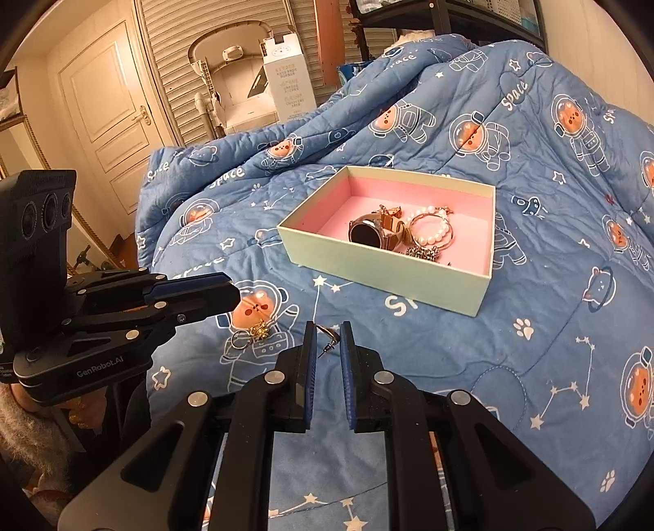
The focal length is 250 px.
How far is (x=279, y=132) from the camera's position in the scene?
444 mm

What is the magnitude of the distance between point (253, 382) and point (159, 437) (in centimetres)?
3.8

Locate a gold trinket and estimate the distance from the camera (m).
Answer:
(258, 329), 0.214 m

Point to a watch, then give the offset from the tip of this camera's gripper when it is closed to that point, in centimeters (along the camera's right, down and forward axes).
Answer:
[365, 232], offset (3.7, -6.7, 11.4)

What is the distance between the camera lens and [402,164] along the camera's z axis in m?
0.391

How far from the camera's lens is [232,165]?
431mm

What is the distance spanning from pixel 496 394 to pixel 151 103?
7.994 feet

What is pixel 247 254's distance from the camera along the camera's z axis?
0.294 m

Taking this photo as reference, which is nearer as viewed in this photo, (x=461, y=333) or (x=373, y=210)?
(x=461, y=333)

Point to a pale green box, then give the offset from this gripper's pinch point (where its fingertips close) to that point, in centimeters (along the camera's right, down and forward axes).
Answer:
[380,271], offset (4.4, -3.0, 7.8)

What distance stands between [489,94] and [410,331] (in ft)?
1.230

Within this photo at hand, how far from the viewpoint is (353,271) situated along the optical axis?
8.95 inches

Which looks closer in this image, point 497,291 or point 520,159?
point 497,291

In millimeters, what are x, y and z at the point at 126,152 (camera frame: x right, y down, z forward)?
(-1739, -963, 1507)

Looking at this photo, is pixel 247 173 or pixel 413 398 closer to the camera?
pixel 413 398

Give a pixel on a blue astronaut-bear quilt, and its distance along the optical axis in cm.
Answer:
(470, 351), 16.3 cm

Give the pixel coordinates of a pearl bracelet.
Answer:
[431,228]

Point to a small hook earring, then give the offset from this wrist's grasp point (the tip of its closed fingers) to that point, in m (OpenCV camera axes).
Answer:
(328,340), offset (0.000, 0.025, 0.066)

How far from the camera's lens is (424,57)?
343 millimetres

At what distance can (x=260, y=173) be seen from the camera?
0.433 metres

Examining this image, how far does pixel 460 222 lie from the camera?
268 mm

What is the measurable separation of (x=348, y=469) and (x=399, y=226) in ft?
0.766

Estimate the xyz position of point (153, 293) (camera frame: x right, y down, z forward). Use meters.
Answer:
(-0.105, 0.018, 0.126)
